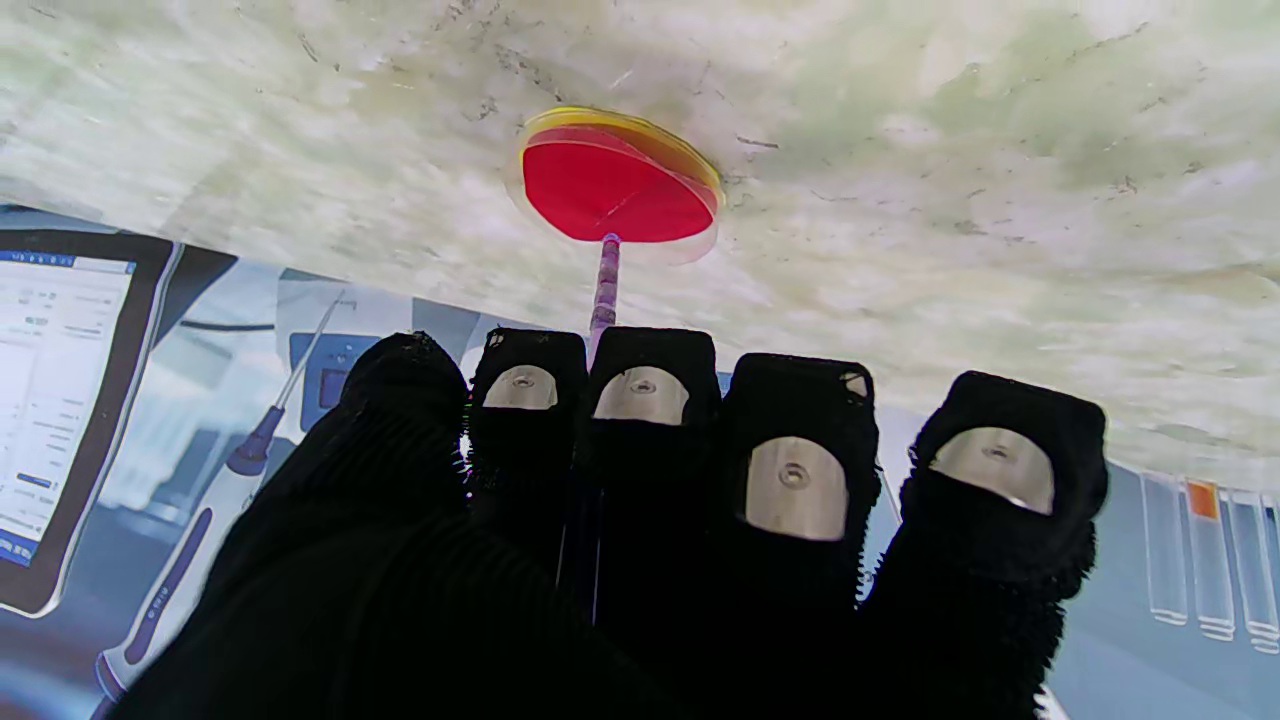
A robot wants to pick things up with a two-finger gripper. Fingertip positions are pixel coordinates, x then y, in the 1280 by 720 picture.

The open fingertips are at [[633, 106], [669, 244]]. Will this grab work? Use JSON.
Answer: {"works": true}

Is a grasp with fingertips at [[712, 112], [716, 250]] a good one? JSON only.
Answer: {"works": false, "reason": "slips"}

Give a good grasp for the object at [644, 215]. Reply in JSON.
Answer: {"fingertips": [[519, 176], [731, 202]]}

